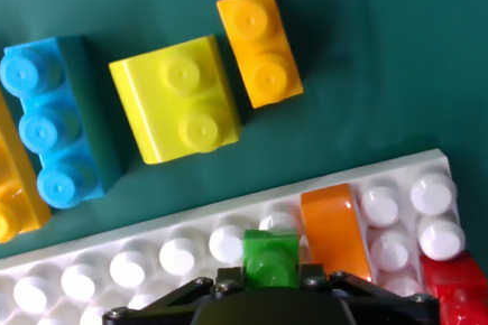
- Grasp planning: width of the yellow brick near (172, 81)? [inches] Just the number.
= 2.4
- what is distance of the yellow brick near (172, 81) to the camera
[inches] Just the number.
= 10.6
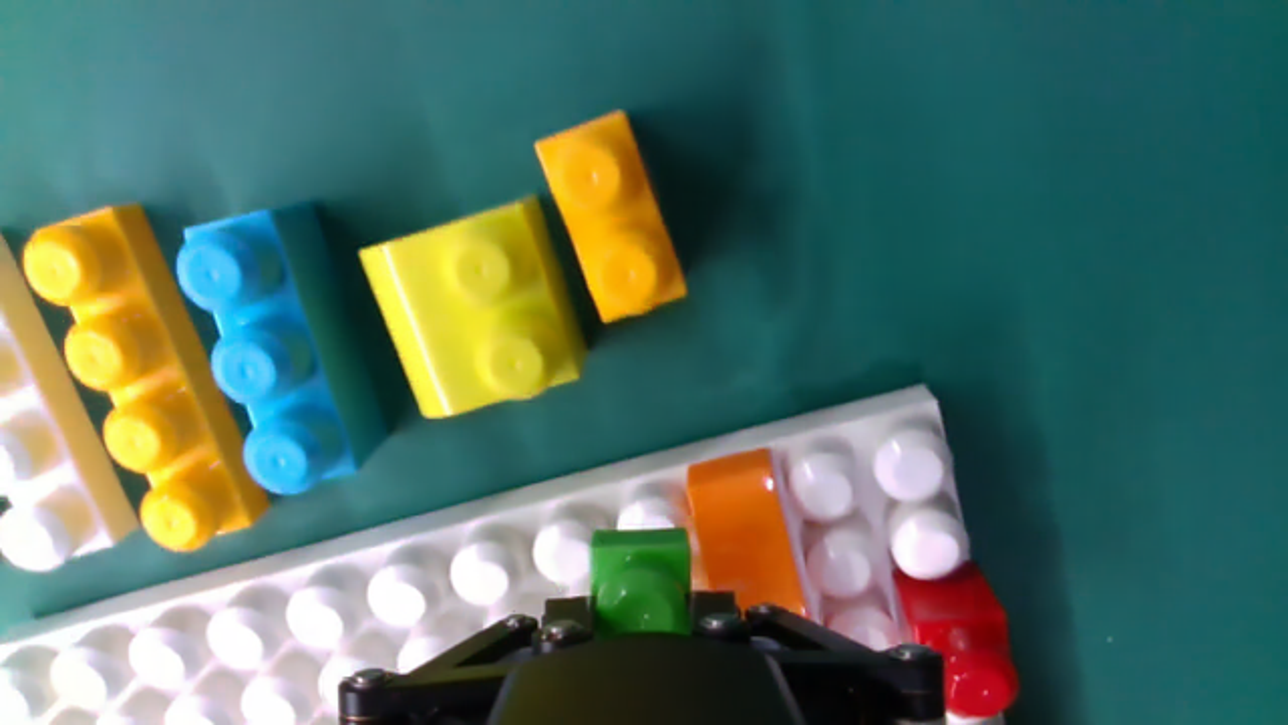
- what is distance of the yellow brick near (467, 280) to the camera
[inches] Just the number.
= 11.4
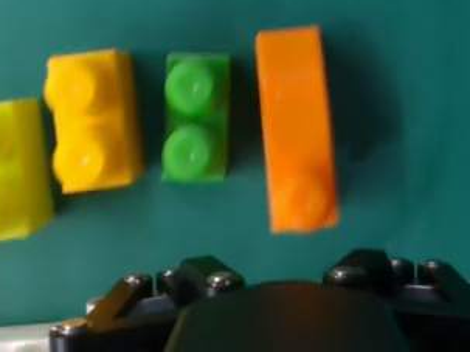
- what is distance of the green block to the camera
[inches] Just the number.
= 13.0
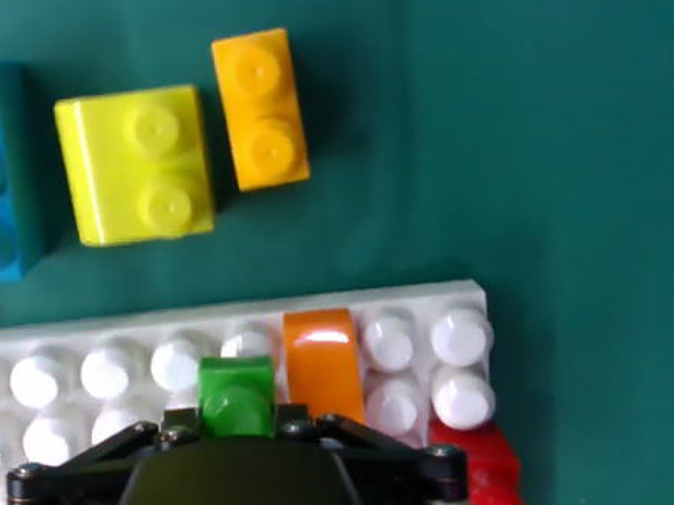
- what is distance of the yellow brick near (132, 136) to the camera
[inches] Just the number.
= 10.9
